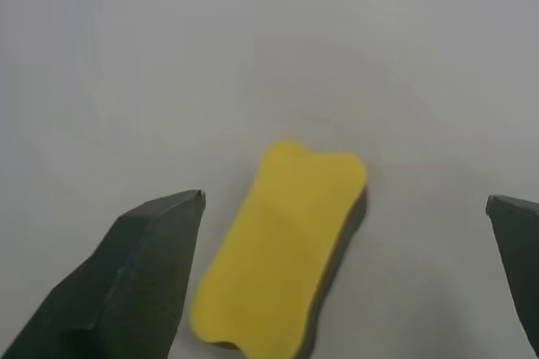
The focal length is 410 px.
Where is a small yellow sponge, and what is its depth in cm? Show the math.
Pixel: (279, 275)
Opposite edges: (241, 351), (320, 152)
Size in the image = √((320 - 241)² + (351 - 152)²) = 214 px
Actual size ≈ 6.3 cm
Depth = focal length × actual size / size in the image = 410 × 6.3 / 214 = 12.1 cm
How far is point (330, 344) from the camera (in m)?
0.109
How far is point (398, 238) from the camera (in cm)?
12.1
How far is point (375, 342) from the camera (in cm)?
10.5
